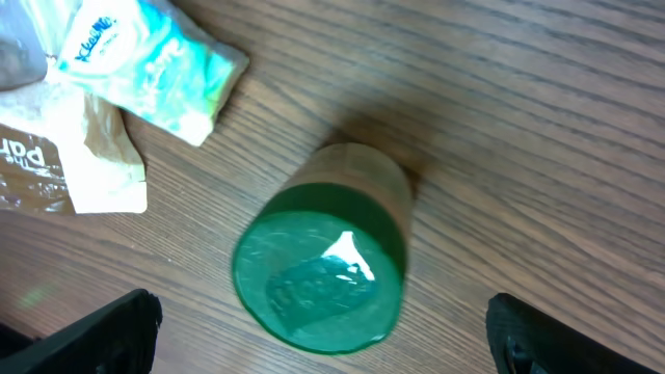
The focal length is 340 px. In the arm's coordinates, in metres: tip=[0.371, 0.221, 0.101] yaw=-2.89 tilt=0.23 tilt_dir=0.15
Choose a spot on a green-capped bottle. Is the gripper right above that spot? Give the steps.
Green-capped bottle: pixel (319, 258)
Where the gripper would land: (343, 265)
Gap right in the picture ≈ -0.009 m
Gap up in the picture ≈ 0.001 m
Picture right, in the arm's axes = (cos(yaw), sin(yaw)) = (cos(-2.89), sin(-2.89)) = (-0.969, -0.249)
Picture up, in the arm's axes = (-sin(yaw), cos(yaw)) = (0.249, -0.969)
Move = gap right × picture right + gap up × picture up = -0.009 × (-0.969, -0.249) + 0.001 × (0.249, -0.969) = (0.009, 0.001) m
Goal = tip + move = (0.371, 0.221) + (0.009, 0.001) = (0.380, 0.222) m
Distance to move = √(0.009² + 0.001²) = 0.009 m
Lined up (within 0.02 m)? 0.009 < 0.02, so yes
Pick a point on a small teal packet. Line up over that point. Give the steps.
Small teal packet: pixel (139, 56)
Where the gripper would land: (343, 265)
Gap right in the picture ≈ -0.107 m
Gap up in the picture ≈ 0.063 m
Picture right, in the arm's axes = (cos(yaw), sin(yaw)) = (cos(-2.89), sin(-2.89)) = (-0.969, -0.249)
Picture up, in the arm's axes = (-sin(yaw), cos(yaw)) = (0.249, -0.969)
Move = gap right × picture right + gap up × picture up = -0.107 × (-0.969, -0.249) + 0.063 × (0.249, -0.969) = (0.119, -0.034) m
Goal = tip + move = (0.371, 0.221) + (0.119, -0.034) = (0.490, 0.187) m
Distance to move = √(0.119² + (-0.034)²) = 0.124 m
Lined up already (within 0.02 m)? 0.124 ≥ 0.02, so no
